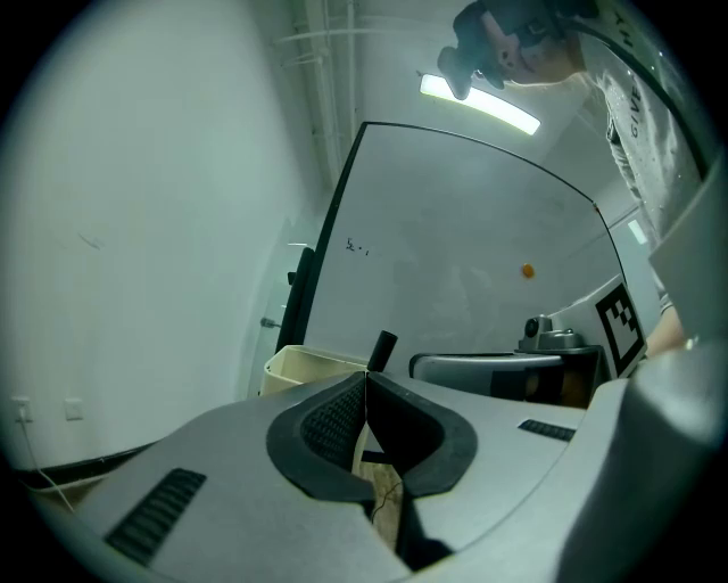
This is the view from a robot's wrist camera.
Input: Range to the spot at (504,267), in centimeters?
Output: 30.4 centimeters.
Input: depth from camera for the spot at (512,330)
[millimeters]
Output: 264 millimeters.
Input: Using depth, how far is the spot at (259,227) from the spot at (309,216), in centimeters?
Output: 103.8 centimeters.
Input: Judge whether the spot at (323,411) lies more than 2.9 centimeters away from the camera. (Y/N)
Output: Y.
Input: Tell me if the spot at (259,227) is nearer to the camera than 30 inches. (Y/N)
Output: N.
